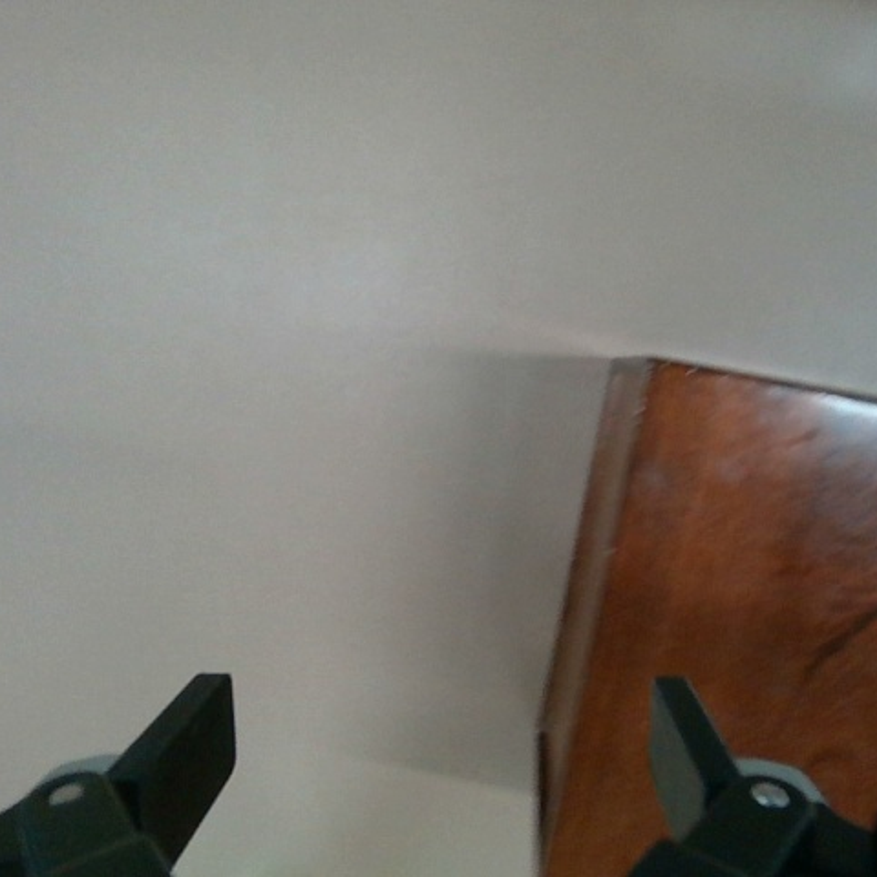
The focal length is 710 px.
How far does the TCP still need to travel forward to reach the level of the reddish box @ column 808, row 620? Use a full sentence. Looking down the gripper's axis, the fingertips are behind the reddish box @ column 808, row 620 by 0.234 m.
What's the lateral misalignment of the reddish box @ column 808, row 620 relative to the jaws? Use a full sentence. In the left-right direction, the reddish box @ column 808, row 620 is displaced from the claw by 0.194 m to the right.
